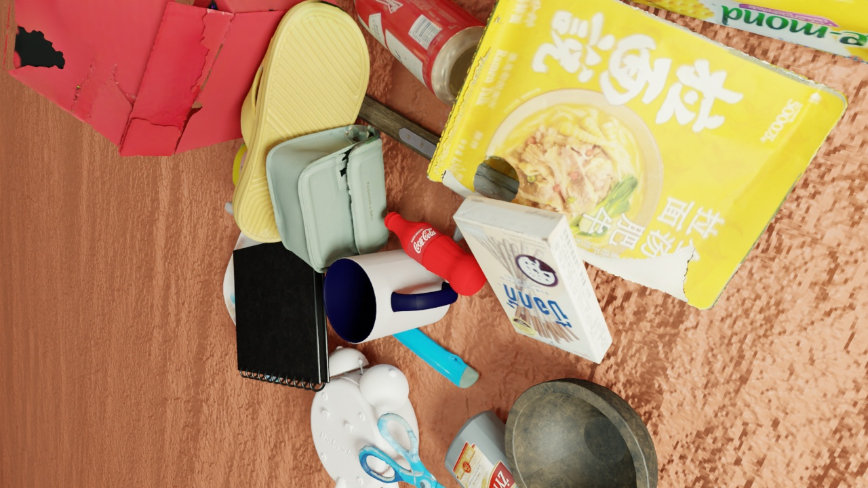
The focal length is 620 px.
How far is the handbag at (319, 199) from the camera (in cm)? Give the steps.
Endpoints: (320, 131), (320, 273)
Physical span ~ 13.8 cm
Span in the image = 273 - 131 = 142 px
Depth = focal length * physical span / span in the image = 620 * 13.8 / 142 = 60.3 cm
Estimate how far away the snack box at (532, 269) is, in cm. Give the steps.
Endpoints: (501, 201), (589, 360)
Physical span ~ 13.5 cm
Span in the image = sqrt((589 - 501)**2 + (360 - 201)**2) = 182 px
Depth = focal length * physical span / span in the image = 620 * 13.5 / 182 = 46.0 cm
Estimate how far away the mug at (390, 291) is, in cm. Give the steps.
Endpoints: (328, 321), (457, 294)
Physical span ~ 12.3 cm
Span in the image = sqrt((457 - 328)**2 + (321 - 294)**2) = 132 px
Depth = focal length * physical span / span in the image = 620 * 12.3 / 132 = 57.8 cm
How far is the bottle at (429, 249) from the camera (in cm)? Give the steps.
Endpoints: (387, 214), (482, 287)
Physical span ~ 10.9 cm
Span in the image = sqrt((482 - 387)**2 + (287 - 214)**2) = 120 px
Depth = focal length * physical span / span in the image = 620 * 10.9 / 120 = 56.3 cm
